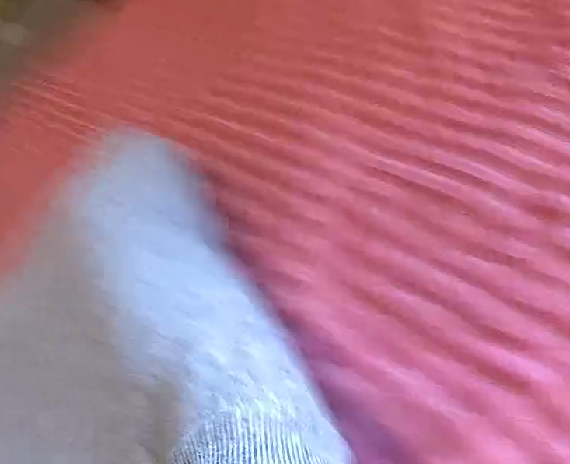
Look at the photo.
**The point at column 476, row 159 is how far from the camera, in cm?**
23.4 centimeters.

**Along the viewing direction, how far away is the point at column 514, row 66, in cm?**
Depth: 25.0 centimeters.

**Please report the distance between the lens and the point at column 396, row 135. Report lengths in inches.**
I'd estimate 10.4 inches.

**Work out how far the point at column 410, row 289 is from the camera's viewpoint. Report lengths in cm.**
The depth is 21.7 centimeters.

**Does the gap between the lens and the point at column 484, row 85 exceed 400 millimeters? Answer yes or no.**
no

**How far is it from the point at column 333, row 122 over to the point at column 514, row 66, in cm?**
Looks like 9.6 centimeters.

